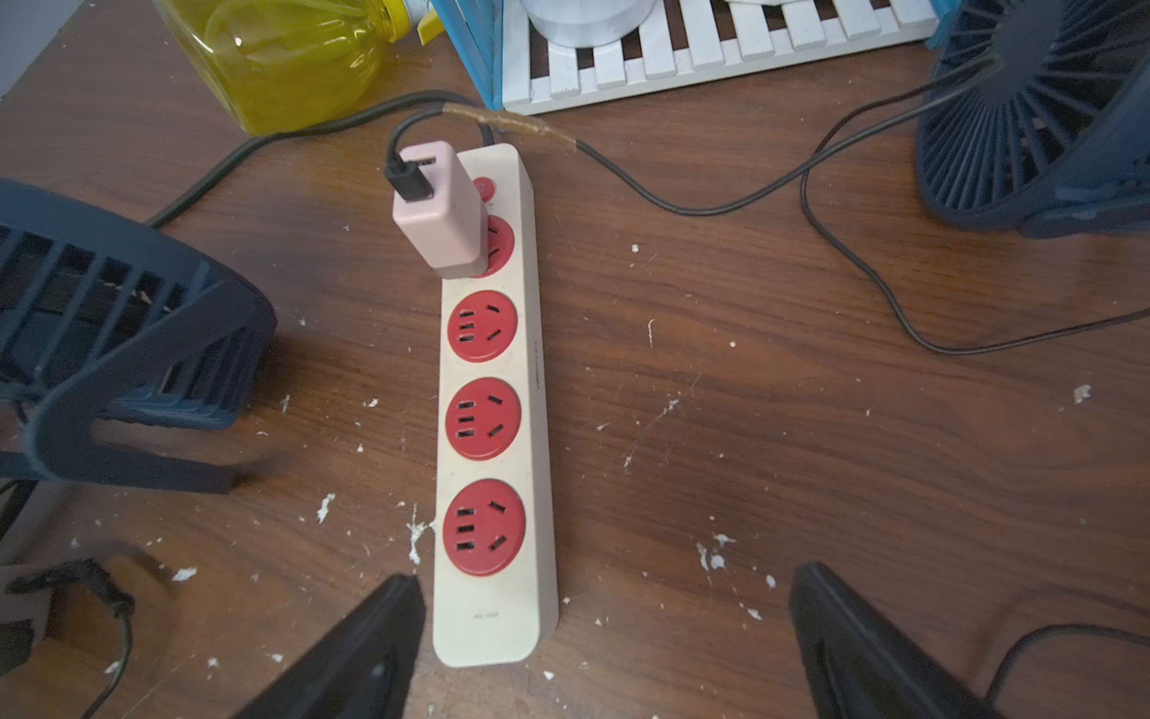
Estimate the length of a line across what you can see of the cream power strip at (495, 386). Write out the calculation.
True size ~ 23.5 cm
Edge pixels: (495, 145), (495, 663)
Size in pixels = 663 - 145 = 518 px
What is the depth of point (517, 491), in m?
0.168
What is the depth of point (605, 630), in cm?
18.2
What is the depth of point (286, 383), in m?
0.248
